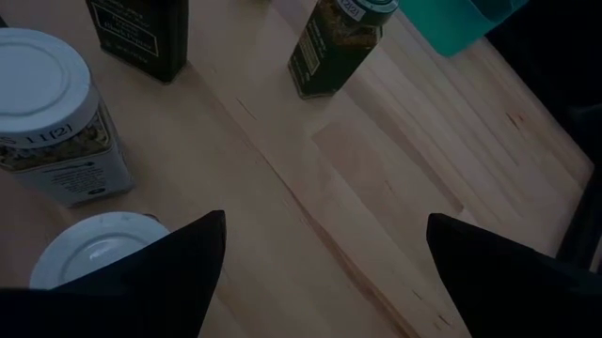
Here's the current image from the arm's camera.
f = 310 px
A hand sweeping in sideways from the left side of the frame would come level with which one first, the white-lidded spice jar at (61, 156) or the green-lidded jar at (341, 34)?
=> The white-lidded spice jar
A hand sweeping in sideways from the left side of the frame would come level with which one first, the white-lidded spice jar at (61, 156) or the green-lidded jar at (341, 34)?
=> The white-lidded spice jar
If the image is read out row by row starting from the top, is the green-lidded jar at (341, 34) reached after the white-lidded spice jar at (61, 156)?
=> No
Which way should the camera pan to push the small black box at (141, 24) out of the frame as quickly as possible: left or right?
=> Right
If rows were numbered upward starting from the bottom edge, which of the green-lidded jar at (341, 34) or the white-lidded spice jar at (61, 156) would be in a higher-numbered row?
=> The green-lidded jar
